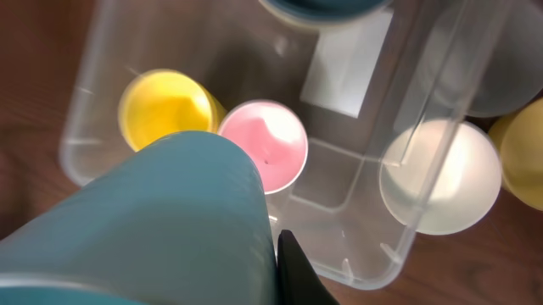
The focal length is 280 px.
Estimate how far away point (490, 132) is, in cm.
31.3
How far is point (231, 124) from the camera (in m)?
0.230
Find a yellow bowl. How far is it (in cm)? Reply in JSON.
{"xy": [168, 106], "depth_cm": 27.7}
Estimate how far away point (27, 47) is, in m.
0.353
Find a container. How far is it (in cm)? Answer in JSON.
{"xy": [219, 41], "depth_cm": 33.2}
